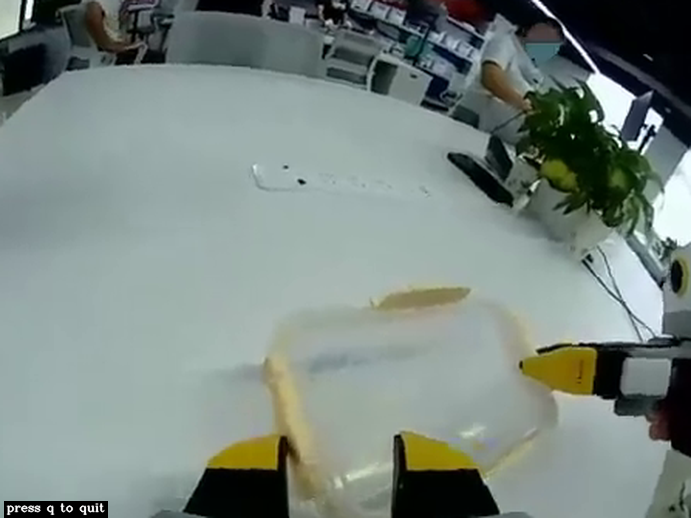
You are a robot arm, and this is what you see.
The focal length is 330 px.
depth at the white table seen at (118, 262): 0.214 meters.
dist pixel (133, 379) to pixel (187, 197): 0.194 meters.
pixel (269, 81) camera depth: 0.698 meters.
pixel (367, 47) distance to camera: 2.566 meters.
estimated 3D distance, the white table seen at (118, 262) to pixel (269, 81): 0.649 meters.
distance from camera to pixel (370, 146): 0.557 meters.
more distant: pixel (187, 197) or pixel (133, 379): Pixel (187, 197).
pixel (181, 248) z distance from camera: 0.248 meters.
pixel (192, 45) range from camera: 0.674 meters.
